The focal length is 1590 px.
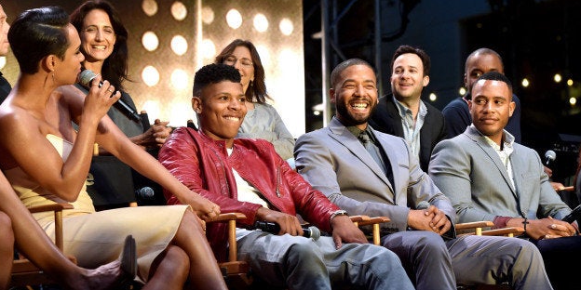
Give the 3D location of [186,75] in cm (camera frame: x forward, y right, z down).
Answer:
(957, -63, -42)

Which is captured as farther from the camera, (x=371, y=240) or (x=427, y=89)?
(x=427, y=89)

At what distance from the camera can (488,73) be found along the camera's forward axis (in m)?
7.69

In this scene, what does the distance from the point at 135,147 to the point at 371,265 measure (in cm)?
94

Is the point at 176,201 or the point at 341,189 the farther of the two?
the point at 341,189

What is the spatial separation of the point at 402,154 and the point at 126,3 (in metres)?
2.72

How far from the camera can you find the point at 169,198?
5.82m

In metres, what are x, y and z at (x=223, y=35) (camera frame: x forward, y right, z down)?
(9.97, -0.42, -0.69)

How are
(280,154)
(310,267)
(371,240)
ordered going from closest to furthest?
(310,267) → (371,240) → (280,154)

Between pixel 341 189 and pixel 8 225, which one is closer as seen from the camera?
pixel 8 225

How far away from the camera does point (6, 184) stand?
4628mm

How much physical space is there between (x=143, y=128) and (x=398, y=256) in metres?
1.80

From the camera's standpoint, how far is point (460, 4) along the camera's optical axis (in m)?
18.1

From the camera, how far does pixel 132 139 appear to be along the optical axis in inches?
264

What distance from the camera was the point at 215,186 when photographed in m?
6.02

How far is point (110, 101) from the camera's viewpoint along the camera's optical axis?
525 centimetres

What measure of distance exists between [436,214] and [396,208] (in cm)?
18

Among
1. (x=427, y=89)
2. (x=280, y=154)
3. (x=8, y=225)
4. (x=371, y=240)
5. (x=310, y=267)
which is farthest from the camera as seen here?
(x=427, y=89)

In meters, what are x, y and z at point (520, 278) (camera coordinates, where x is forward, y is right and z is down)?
(6.29, 0.91, 0.53)

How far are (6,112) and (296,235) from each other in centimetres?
119

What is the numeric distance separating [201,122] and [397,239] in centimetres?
92

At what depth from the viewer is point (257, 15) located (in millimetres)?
10425

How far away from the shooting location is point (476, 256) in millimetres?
6451
